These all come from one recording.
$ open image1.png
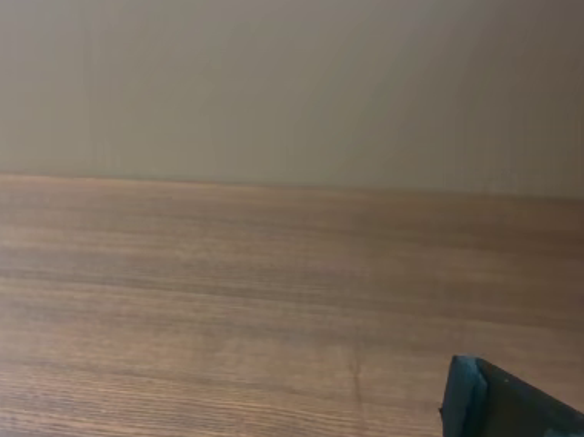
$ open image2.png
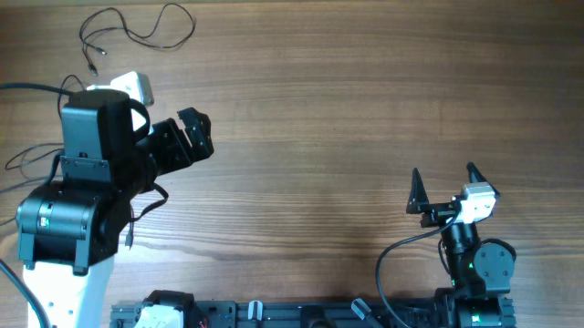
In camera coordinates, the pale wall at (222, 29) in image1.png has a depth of 0.547 m.
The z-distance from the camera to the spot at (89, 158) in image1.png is 0.610 m.
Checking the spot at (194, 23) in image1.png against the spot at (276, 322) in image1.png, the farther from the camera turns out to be the spot at (194, 23) in image1.png.
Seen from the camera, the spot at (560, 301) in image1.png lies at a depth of 0.462 m.
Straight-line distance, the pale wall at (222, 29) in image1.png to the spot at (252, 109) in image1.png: 0.099 m.
